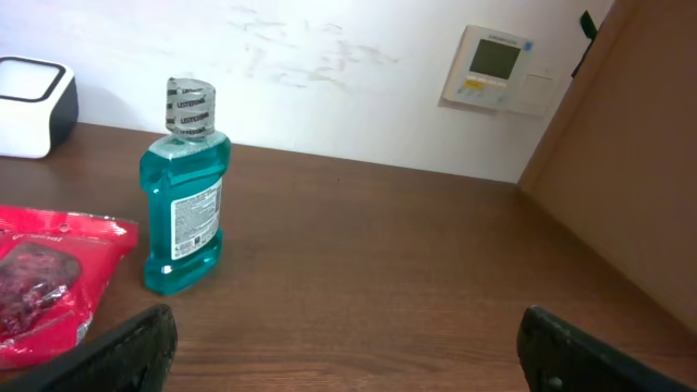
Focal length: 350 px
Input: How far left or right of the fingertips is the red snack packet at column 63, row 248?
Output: Left: 216 millimeters.
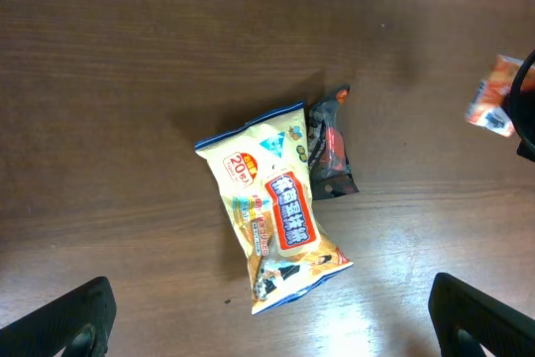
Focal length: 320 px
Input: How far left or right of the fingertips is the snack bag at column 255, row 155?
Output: Left: 22 millimeters.
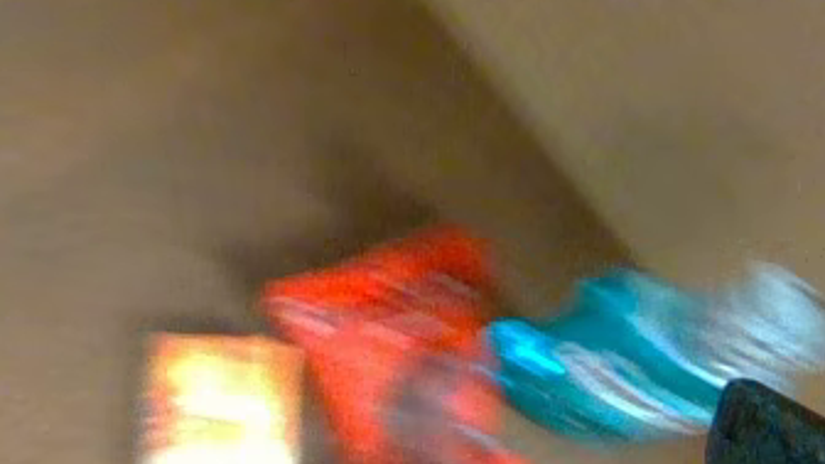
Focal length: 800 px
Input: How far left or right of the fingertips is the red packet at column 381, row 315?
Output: Right: 30 millimeters.
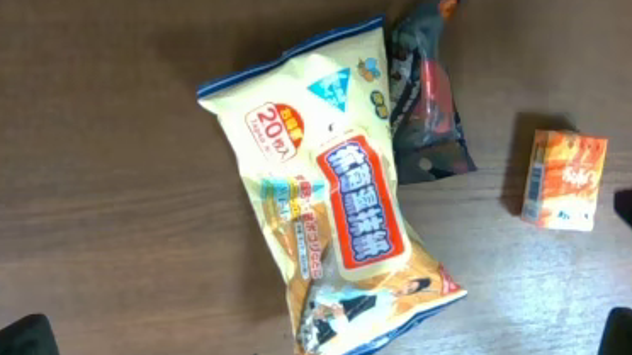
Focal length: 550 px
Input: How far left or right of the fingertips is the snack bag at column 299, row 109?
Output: Left: 22 millimeters.
